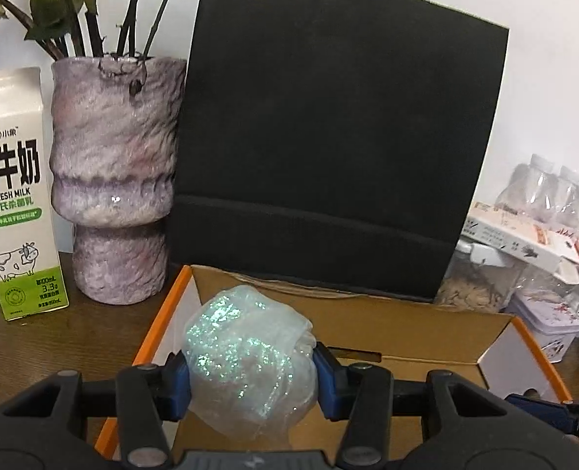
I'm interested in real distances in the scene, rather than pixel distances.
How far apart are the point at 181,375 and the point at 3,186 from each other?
0.255 m

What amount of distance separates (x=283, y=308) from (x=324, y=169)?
0.176 m

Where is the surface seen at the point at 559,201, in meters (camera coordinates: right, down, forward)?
(0.374, -0.053, 0.403)

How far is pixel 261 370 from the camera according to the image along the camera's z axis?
11.7 centimetres

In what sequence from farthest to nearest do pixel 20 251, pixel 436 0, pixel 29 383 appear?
pixel 436 0 → pixel 20 251 → pixel 29 383

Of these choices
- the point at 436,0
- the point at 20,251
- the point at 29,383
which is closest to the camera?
the point at 29,383

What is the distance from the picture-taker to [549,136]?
0.385m

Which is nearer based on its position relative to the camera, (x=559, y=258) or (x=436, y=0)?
(x=559, y=258)

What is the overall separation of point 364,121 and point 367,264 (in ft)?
0.409

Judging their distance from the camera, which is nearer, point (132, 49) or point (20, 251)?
point (132, 49)

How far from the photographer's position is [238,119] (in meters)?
0.274

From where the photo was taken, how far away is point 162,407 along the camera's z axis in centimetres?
8.9

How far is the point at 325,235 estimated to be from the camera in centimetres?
31.2

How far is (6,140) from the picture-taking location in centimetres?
22.3

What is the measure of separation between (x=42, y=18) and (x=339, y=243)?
12.81 inches

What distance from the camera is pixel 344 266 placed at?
1.057 feet

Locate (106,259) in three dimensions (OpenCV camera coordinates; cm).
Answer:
(-17.3, 2.1, 31.7)

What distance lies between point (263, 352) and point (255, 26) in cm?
23.6

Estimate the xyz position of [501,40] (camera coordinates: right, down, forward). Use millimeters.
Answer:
(178, -162, 233)

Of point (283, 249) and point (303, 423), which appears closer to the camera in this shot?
point (303, 423)

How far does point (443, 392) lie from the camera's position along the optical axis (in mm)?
84

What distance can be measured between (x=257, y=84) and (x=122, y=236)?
0.596 feet

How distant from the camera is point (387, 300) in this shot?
0.312 meters
